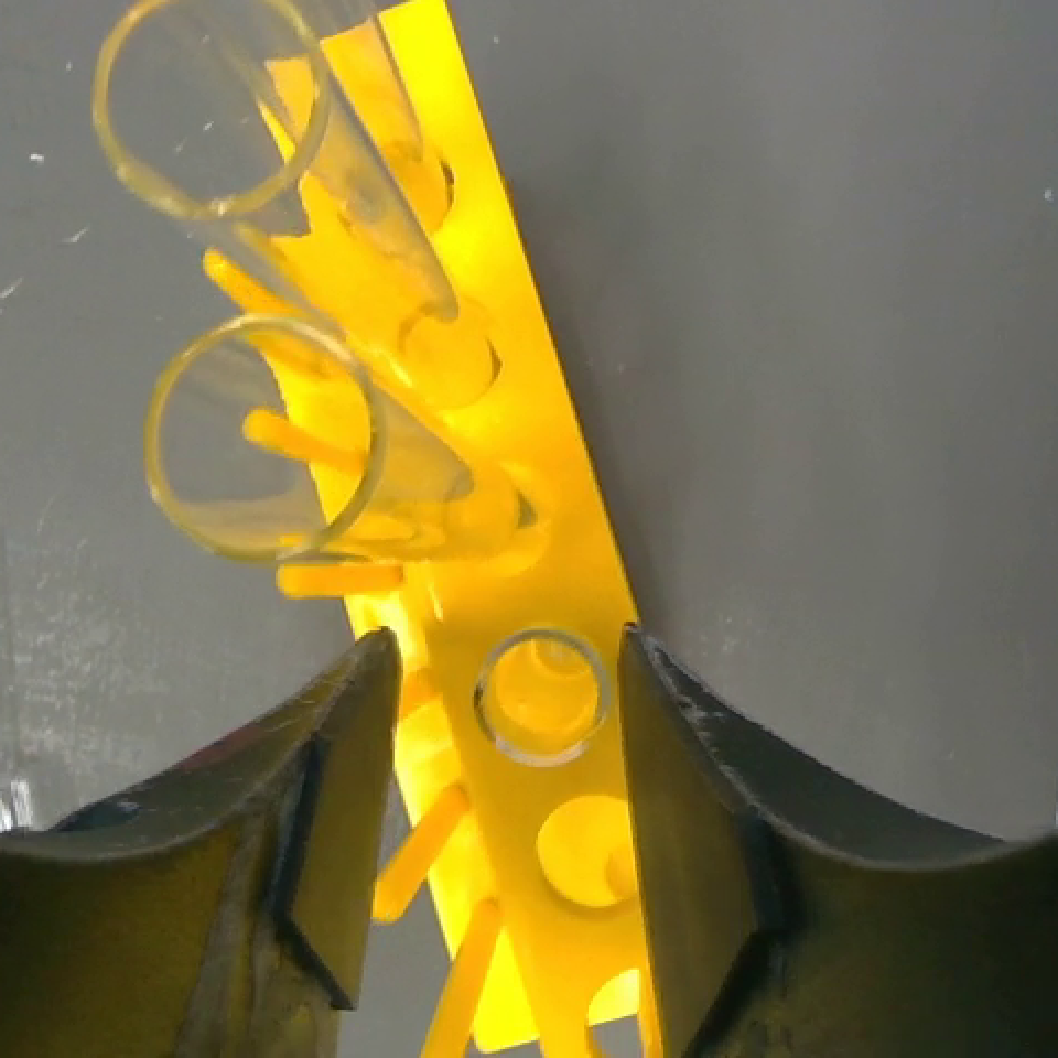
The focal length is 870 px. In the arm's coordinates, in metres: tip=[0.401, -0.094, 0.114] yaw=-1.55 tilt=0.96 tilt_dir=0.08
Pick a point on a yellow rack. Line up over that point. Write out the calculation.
Yellow rack: pixel (565, 530)
Spot straight below the gripper: (511, 652)
Offset right in the image ≈ 0.009 m
Offset up in the image ≈ 0.022 m
Image right, in the arm's axes = (cos(yaw), sin(yaw)) = (cos(-1.55), sin(-1.55)) = (0.021, -1.000)
Image up, in the arm's axes = (-sin(yaw), cos(yaw)) = (1.000, 0.021)
Move = offset right × image right + offset up × image up = 0.009 × (0.021, -1.000) + 0.022 × (1.000, 0.021) = (0.022, -0.009) m
Target = tip + move = (0.401, -0.094) + (0.022, -0.009) = (0.423, -0.103) m
Length of the move = √(0.022² + (-0.009)²) = 0.024 m
Lined up before moving (within 0.02 m)? 0.024 ≥ 0.02, so no
